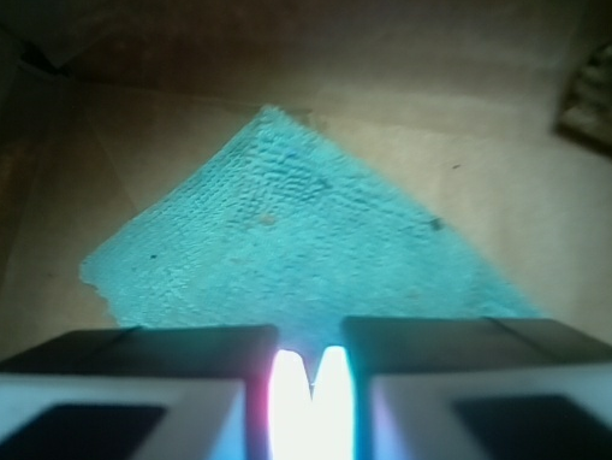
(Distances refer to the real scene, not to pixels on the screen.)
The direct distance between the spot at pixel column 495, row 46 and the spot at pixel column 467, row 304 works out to 6.9 cm.
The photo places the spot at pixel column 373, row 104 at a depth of 11.3 cm.
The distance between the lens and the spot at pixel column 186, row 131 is 11.8 cm.
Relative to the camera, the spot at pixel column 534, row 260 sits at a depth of 10.4 cm.
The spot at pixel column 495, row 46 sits 10.4 cm from the camera.
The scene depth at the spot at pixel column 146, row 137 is 11.8 cm.
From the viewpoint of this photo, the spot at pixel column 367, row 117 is 11.3 cm away.
